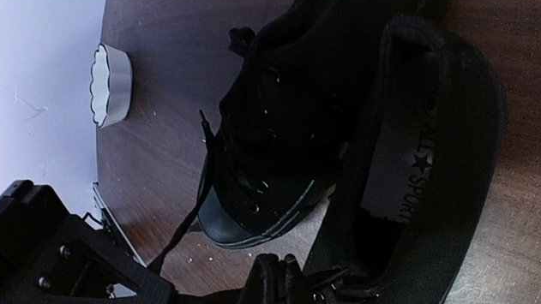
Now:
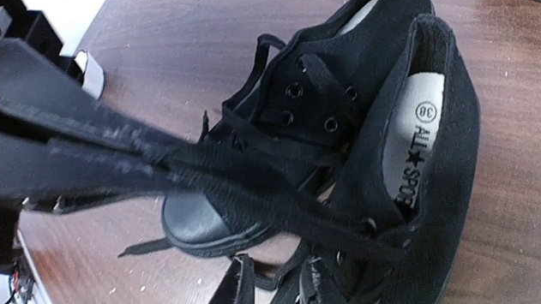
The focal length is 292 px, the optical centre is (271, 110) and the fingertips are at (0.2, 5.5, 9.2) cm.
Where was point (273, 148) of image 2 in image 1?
[264, 169]
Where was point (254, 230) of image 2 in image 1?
[271, 231]
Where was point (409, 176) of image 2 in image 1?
[415, 184]
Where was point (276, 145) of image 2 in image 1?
[265, 166]
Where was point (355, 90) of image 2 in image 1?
[336, 98]
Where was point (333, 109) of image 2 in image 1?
[312, 125]
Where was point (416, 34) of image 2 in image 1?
[391, 47]
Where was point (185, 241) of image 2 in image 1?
[218, 240]
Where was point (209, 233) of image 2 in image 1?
[235, 235]
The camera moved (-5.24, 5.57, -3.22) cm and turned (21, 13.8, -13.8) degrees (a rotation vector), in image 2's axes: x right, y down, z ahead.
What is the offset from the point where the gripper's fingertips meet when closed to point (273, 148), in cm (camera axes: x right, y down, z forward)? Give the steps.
In image 1: (264, 169)
Lens distortion: small
With the camera's turn undone = (264, 169) rotated by (-21, -13.8, 13.8) degrees = (152, 287)
Shift in y = 287 - 148 = 139 px
Pixels from centre = 287 - 110 = 177 px
Depth = (focal length * move down - pixels from centre * move ahead) / shift = (292 * 5.57 - 177 * (-3.22)) / 139 = (1626.44 - (-569.94)) / 139 = 2196.38 / 139 = 15.8 cm
Right of the camera = (x - centre x) * depth / focal length = (273 - 271) * 15.8 / 292 = 0.1 cm
Down from the camera = (y - centre y) * depth / focal length = (148 - 110) * 15.8 / 292 = 2.1 cm
From the fingertips = (right, down, depth) - fingertips = (0.1, 2.1, 15.8) - (0.2, 5.5, 9.2) = (-0.1, -3.4, 6.6) cm
Between the fingers? no
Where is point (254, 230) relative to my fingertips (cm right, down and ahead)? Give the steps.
In image 1: (271, 231)
Lens distortion: small
With the camera's turn undone = (271, 231) rotated by (-21, -13.8, 13.8) degrees = (134, 382)
Shift in y = 382 - 230 = 152 px
Pixels from centre = 382 - 110 = 272 px
Depth = (focal length * move down - pixels from centre * move ahead) / shift = (292 * 5.57 - 272 * (-3.22)) / 152 = (1626.44 - (-875.84)) / 152 = 2502.28 / 152 = 16.5 cm
Right of the camera ~ -1.1 cm
Down from the camera ~ 7.2 cm
From the fingertips = (right, down, depth) - fingertips = (-1.1, 7.2, 16.5) - (0.2, 5.5, 9.2) = (-1.3, 1.7, 7.3) cm
Between the fingers? no
